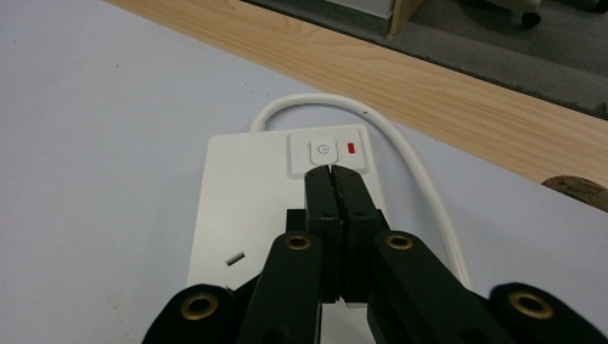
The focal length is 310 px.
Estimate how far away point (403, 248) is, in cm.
6.9
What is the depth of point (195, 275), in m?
0.125
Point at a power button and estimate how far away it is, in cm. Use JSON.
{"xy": [323, 152], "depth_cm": 15.3}
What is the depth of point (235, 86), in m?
0.226
